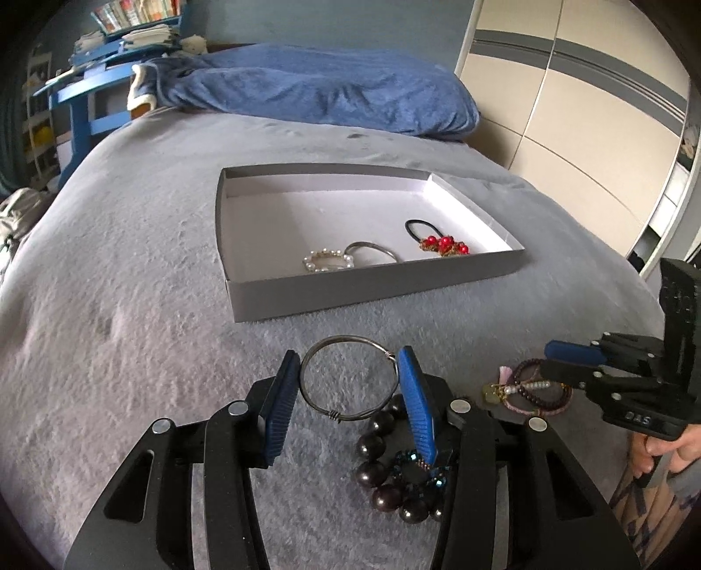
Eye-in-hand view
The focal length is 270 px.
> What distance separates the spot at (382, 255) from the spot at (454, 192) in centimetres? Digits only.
18.1
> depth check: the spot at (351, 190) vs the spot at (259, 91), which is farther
spot at (259, 91)
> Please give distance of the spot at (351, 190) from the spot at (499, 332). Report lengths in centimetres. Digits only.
24.5
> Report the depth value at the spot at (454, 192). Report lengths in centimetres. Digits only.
33.8
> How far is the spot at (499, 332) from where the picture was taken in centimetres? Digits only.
20.2
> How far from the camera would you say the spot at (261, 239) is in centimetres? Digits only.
22.8
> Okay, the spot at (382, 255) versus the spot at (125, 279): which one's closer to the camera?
spot at (125, 279)
